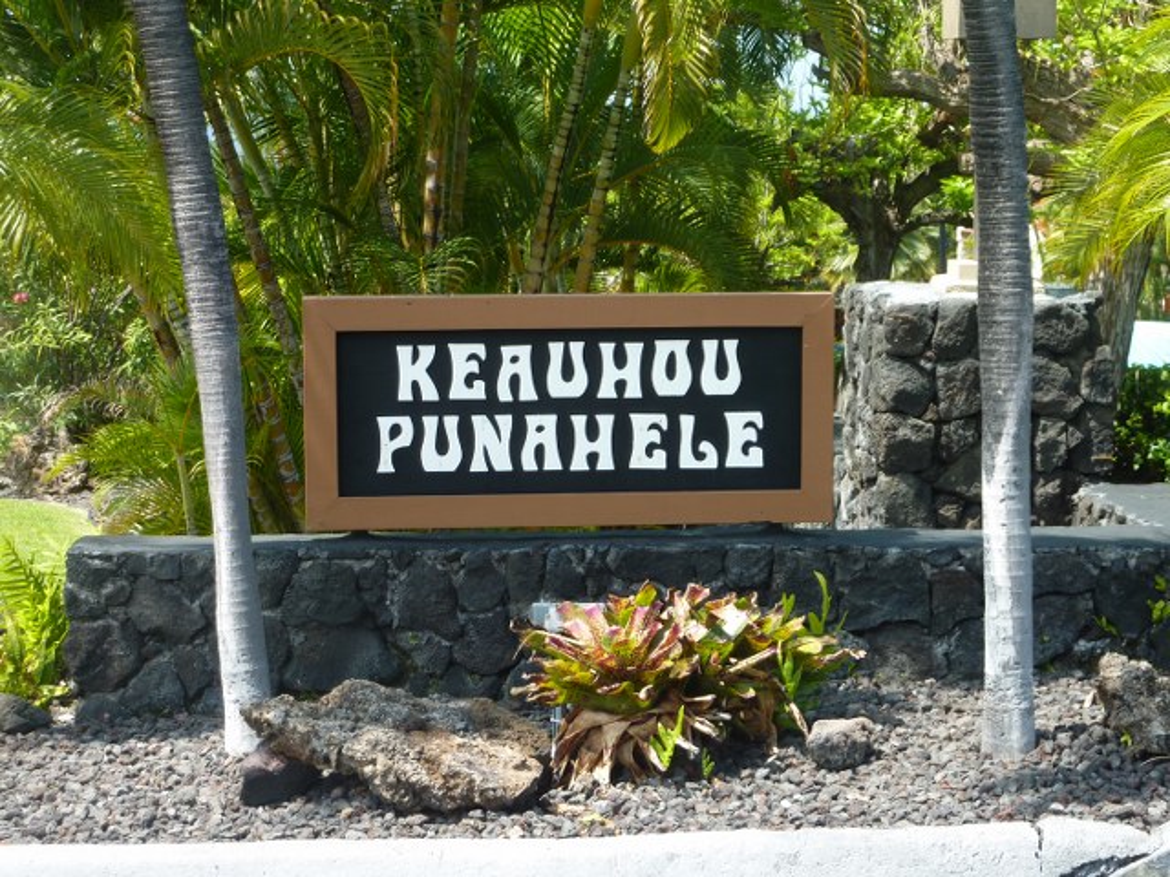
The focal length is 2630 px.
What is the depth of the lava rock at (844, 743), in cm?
980.0
